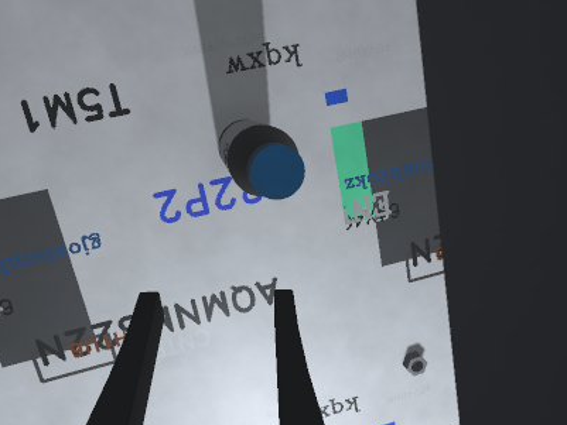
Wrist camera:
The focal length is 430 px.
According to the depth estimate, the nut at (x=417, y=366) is 0.447m from the camera.
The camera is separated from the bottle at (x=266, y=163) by 0.227m.
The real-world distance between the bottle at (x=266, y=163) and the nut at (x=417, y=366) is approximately 0.319m.
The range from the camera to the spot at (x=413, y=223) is 0.411m.
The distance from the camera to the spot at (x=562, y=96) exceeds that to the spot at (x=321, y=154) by 0.969m.
